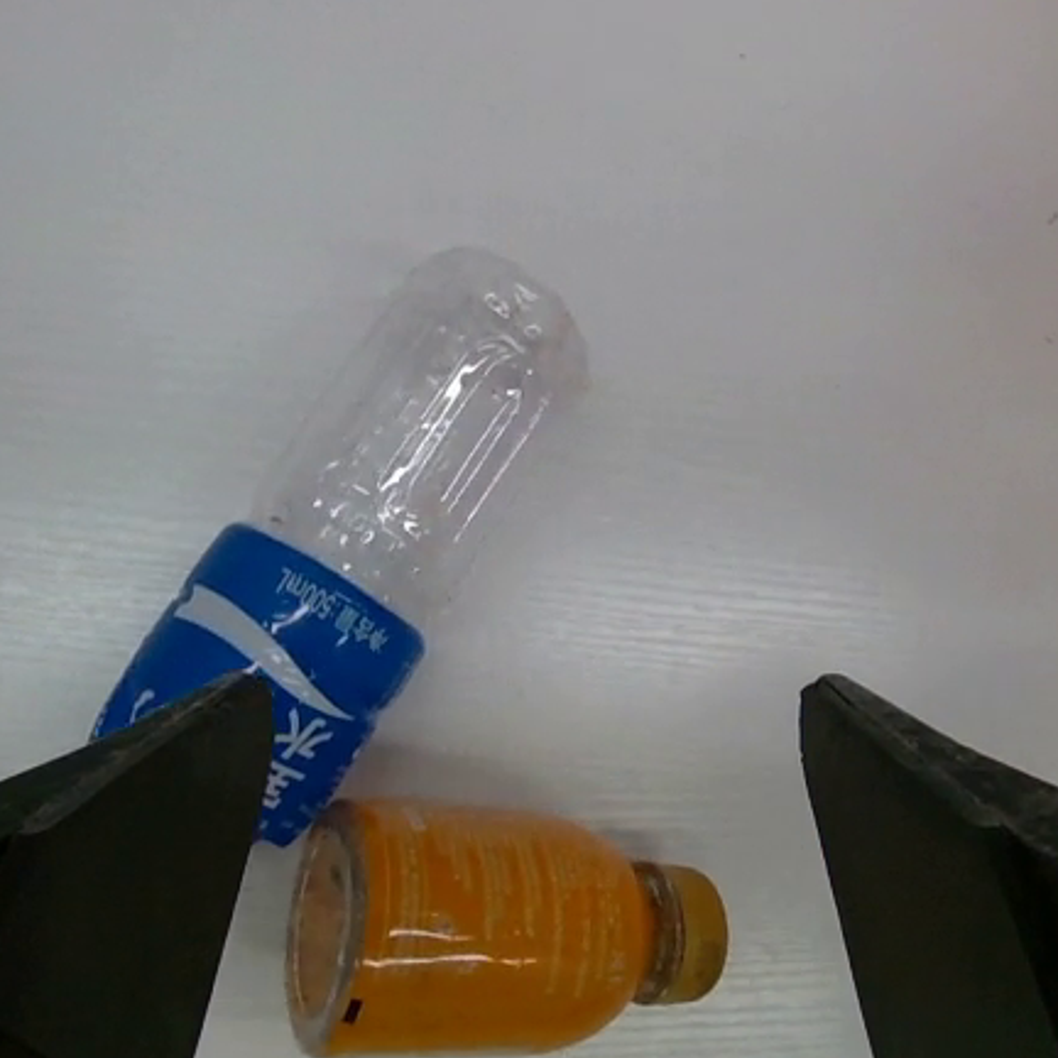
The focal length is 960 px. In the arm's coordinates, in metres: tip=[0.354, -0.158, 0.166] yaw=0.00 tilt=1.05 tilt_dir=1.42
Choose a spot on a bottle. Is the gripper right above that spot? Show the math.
Bottle: pixel (312, 593)
Going straight down, the gripper lands at: (429, 706)
Offset right in the image ≈ -0.035 m
Offset up in the image ≈ 0.026 m
Image right, in the arm's axes = (cos(yaw), sin(yaw)) = (cos(0.00), sin(0.00)) = (1.000, 0.000)
Image up, in the arm's axes = (-sin(yaw), cos(yaw)) = (0.000, 1.000)
Move = offset right · image right + offset up · image up = -0.035 · (1.000, 0.000) + 0.026 · (0.000, 1.000) = (-0.035, 0.026) m
Goal = tip + move = (0.354, -0.158) + (-0.035, 0.026) = (0.319, -0.132) m
Length of the move = √((-0.035)² + 0.026²) = 0.044 m
Lined up (within 0.02 m)? 0.044 ≥ 0.02, so no
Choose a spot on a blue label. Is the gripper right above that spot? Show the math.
Blue label: pixel (258, 608)
Going straight down, the gripper lands at: (429, 706)
Offset right in the image ≈ -0.047 m
Offset up in the image ≈ 0.022 m
Image right, in the arm's axes = (cos(yaw), sin(yaw)) = (cos(0.00), sin(0.00)) = (1.000, 0.000)
Image up, in the arm's axes = (-sin(yaw), cos(yaw)) = (0.000, 1.000)
Move = offset right · image right + offset up · image up = -0.047 · (1.000, 0.000) + 0.022 · (0.000, 1.000) = (-0.047, 0.022) m
Goal = tip + move = (0.354, -0.158) + (-0.047, 0.022) = (0.307, -0.136) m
Length of the move = √((-0.047)² + 0.022²) = 0.052 m
Lined up (within 0.02 m)? 0.052 ≥ 0.02, so no
